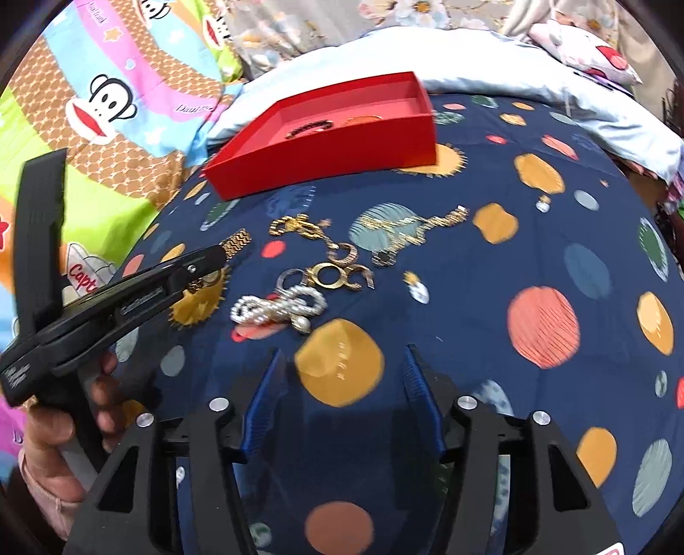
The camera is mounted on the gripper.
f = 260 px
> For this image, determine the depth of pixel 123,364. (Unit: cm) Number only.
18.4
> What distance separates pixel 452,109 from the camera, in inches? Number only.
11.1
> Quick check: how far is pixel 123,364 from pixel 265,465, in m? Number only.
0.189
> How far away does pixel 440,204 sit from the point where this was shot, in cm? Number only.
18.0
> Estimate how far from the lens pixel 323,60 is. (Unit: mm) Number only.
672
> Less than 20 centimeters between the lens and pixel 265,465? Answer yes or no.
yes
